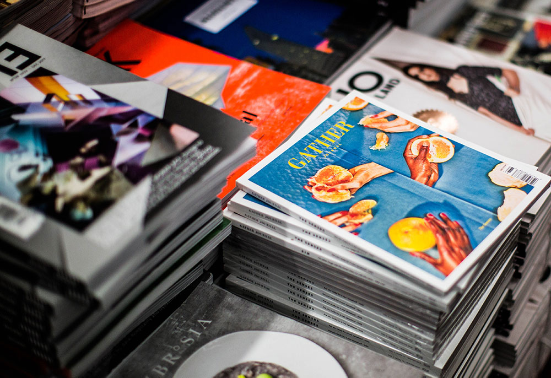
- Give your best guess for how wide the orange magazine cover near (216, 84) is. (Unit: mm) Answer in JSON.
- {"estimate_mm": 180}
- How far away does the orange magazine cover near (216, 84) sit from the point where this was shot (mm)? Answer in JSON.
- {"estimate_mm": 992}
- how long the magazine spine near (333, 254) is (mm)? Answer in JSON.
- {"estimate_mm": 241}
